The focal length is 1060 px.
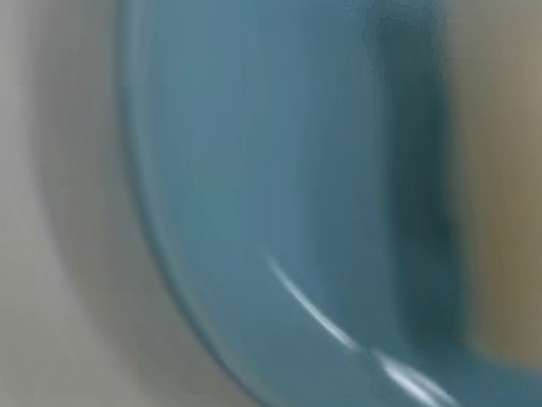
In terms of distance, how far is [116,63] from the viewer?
0.217m

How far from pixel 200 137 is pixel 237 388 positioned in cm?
6.4

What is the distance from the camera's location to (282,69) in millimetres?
229

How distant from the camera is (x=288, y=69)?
0.230 meters

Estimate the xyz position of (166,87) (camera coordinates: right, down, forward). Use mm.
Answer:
(-21, -24, 218)

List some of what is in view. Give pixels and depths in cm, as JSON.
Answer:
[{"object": "sushi", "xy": [534, 169], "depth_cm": 24.2}, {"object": "blue dish", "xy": [274, 153], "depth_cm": 23.2}]

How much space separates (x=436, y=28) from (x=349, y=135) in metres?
0.033

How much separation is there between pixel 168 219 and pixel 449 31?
0.256 ft

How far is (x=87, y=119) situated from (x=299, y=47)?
4.8 cm

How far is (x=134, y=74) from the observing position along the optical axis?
0.215 m

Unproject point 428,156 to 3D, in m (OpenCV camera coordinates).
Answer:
(0.037, -0.011, 0.250)

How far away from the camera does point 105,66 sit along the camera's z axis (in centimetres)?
21.8

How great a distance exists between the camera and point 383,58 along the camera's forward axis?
0.240 metres

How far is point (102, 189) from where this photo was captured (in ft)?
0.733

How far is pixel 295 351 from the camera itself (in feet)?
0.811
